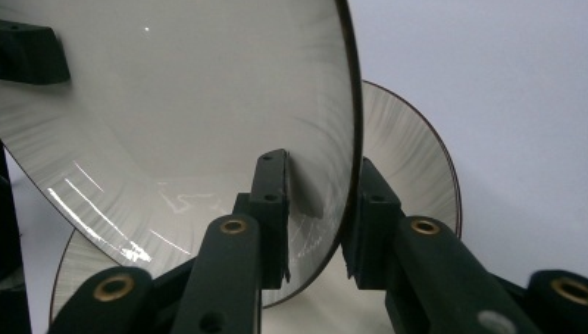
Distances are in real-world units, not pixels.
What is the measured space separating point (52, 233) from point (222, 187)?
0.17 metres

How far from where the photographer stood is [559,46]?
20.5cm

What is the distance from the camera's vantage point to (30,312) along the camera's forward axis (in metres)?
0.18

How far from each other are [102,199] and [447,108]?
202 mm

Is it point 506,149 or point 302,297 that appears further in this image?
point 506,149

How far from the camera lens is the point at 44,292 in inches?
7.38

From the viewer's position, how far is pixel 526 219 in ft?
0.46

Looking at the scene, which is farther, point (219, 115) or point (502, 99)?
point (502, 99)

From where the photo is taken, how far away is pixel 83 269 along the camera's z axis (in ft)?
0.49

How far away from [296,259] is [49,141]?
0.452ft

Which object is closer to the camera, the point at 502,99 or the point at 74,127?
the point at 74,127

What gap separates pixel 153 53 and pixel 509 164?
170 millimetres

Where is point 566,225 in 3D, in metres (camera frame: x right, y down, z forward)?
(0.112, 0.024, 0.133)

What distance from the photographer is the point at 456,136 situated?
18.0cm

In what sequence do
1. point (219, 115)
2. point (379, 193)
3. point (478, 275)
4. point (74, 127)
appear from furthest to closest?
point (74, 127), point (219, 115), point (379, 193), point (478, 275)

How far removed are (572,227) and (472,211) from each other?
35 mm

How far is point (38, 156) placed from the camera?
154mm

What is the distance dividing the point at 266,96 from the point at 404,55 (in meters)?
0.18

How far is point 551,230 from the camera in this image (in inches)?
5.25

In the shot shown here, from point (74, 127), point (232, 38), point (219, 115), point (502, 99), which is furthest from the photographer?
point (502, 99)

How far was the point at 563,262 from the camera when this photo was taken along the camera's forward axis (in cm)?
12.4

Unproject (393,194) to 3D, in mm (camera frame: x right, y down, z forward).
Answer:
(23, 7, 75)

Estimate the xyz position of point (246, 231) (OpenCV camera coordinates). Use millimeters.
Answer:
(-10, 13, 65)
